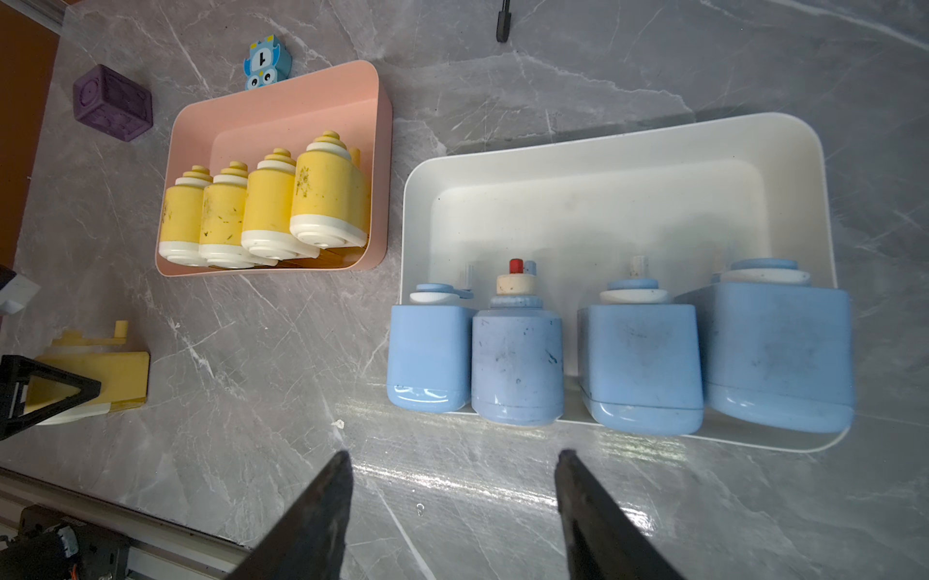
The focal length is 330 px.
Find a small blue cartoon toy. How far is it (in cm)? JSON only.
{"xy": [269, 59], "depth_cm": 37.4}
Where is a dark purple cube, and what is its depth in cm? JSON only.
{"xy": [111, 99], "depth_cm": 41.4}
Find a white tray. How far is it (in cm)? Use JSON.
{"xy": [669, 194], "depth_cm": 24.7}
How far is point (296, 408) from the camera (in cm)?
32.6
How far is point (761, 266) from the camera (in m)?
0.167
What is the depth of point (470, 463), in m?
0.269
